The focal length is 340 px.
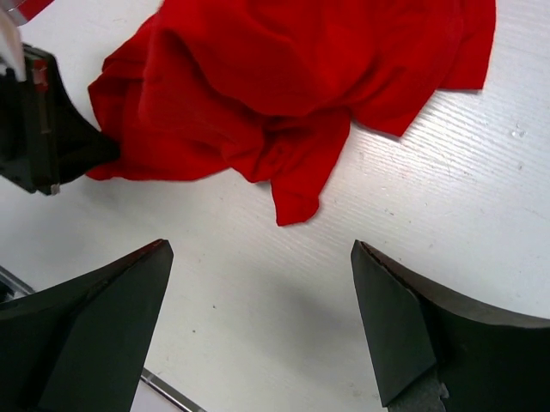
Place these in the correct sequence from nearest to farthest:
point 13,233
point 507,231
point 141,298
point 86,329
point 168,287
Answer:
point 86,329, point 141,298, point 507,231, point 168,287, point 13,233

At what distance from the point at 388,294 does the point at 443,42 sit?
6.95 inches

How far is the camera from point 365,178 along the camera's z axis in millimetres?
264

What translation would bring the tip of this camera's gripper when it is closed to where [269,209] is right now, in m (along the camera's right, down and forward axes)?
(0.001, -0.018, 0.140)

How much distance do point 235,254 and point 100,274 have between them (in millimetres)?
204

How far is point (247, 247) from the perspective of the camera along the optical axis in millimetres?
298

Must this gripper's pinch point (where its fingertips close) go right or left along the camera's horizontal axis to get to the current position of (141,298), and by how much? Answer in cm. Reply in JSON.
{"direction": "left", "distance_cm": 4.0}

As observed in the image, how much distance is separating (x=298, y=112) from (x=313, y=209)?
0.303ft

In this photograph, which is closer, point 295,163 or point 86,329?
point 86,329

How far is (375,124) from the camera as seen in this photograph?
0.245 metres

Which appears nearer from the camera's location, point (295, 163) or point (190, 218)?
point (295, 163)

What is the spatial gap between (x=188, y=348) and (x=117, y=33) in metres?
0.315

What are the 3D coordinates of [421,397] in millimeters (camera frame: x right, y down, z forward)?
(36, 46, 82)

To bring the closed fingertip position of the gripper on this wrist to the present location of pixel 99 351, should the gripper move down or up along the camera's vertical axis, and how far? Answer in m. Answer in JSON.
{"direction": "down", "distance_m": 0.021}

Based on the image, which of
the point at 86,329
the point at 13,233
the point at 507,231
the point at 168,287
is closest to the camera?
the point at 86,329

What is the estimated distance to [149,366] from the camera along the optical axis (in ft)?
1.121

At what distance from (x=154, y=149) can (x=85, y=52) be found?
0.133 meters

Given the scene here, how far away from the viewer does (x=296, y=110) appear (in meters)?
0.194

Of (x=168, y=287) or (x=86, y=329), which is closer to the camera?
(x=86, y=329)

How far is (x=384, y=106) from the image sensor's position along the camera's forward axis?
0.735 ft

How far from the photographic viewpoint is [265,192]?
28.9 cm

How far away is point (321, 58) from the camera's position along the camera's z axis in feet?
0.626

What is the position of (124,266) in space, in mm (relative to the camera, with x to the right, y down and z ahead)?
(-48, 18, 107)

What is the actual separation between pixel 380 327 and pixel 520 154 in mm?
196

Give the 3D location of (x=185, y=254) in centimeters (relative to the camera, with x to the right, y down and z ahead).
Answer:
(-8.5, 4.1, 31.9)

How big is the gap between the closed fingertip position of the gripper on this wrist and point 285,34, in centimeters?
10.3

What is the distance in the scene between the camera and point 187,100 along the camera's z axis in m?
0.171
